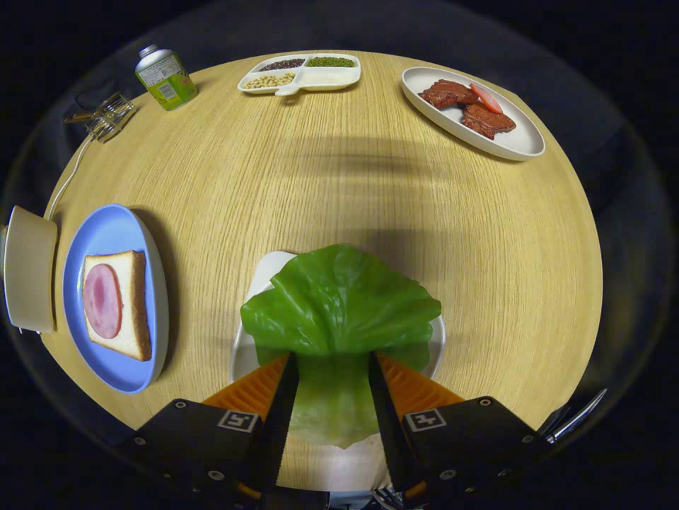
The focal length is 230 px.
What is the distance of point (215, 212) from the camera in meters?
0.176

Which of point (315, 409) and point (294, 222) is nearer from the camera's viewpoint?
point (315, 409)

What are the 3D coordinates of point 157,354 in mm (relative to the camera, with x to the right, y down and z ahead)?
(-138, 85, 119)

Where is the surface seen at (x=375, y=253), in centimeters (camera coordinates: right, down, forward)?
(2.6, -0.1, 16.5)

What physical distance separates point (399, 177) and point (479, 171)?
0.087m

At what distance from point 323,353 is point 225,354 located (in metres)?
0.084

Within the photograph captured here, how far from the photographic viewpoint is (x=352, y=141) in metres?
0.189

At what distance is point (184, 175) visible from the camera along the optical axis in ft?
0.612

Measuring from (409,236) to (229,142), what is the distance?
206mm

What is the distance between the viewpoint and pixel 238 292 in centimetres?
16.1

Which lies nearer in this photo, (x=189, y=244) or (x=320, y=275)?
(x=320, y=275)

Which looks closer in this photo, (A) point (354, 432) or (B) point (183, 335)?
(A) point (354, 432)

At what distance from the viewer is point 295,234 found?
170 mm

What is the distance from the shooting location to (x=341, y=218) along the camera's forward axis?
0.172 metres

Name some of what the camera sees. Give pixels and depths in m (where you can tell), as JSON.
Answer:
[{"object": "round wooden table", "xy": [328, 184], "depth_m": 0.179}, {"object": "white tray", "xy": [245, 354], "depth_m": 0.144}, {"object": "cream toaster", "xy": [29, 269]}, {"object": "green can", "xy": [166, 78]}, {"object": "white cord", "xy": [71, 176]}, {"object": "big green lettuce leaf", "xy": [339, 304], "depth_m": 0.133}]

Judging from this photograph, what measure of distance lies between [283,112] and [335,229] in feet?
0.557

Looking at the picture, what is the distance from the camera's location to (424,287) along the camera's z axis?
14.4cm

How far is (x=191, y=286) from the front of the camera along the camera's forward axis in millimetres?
160
